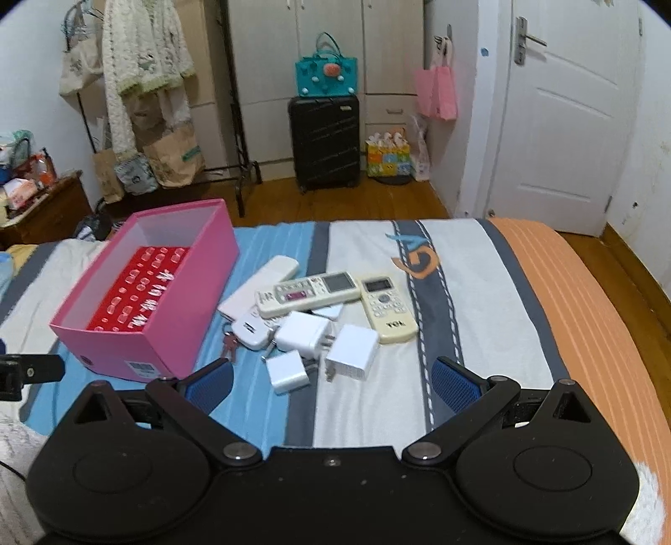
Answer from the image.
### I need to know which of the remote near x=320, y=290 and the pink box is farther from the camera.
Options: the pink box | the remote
the remote

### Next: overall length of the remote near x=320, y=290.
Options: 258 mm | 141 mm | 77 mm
141 mm

